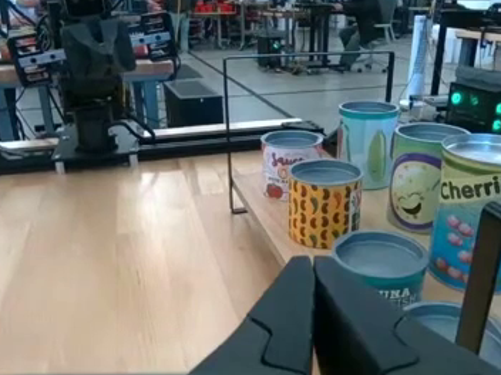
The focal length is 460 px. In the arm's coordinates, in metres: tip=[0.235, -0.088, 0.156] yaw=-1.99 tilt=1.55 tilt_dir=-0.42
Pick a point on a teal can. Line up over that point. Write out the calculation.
Teal can: at (367, 117)
Going straight down, the gripper lands: below the image
Offset right in the image: about 0.085 m
Offset up in the image: about 0.376 m
Image right, in the arm's axes = (cos(yaw), sin(yaw)) = (cos(-1.99), sin(-1.99)) = (-0.407, -0.913)
Image up, in the arm's axes = (-sin(yaw), cos(yaw)) = (0.913, -0.407)
Move = offset right * image right + offset up * image up = 0.085 * (-0.407, -0.913) + 0.376 * (0.913, -0.407) = (0.309, -0.231) m
Target = tip + move = (0.235, -0.088) + (0.309, -0.231) = (0.544, -0.319) m
Length of the move = sqrt(0.309^2 + (-0.231)^2) = 0.386 m
Lined up already (within 0.02 m)? 0.386 >= 0.02, so no
